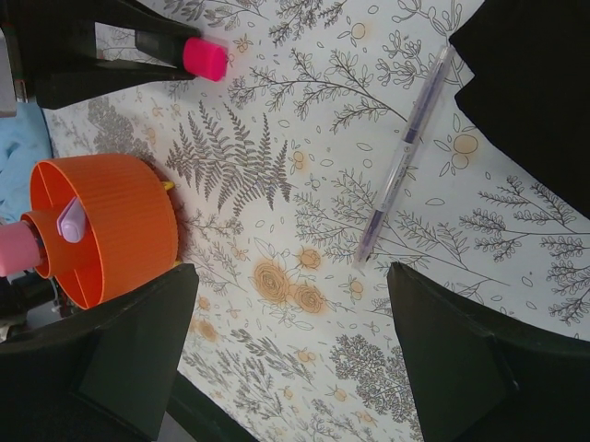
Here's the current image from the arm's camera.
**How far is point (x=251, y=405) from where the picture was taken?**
That's 0.423 m.

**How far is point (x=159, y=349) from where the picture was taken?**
That's 0.108 m.

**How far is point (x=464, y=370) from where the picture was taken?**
That's 0.082 m.

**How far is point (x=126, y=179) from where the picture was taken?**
That's 0.334 m.

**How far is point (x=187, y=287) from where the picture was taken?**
That's 0.135 m.

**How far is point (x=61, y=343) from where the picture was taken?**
That's 0.068 m.

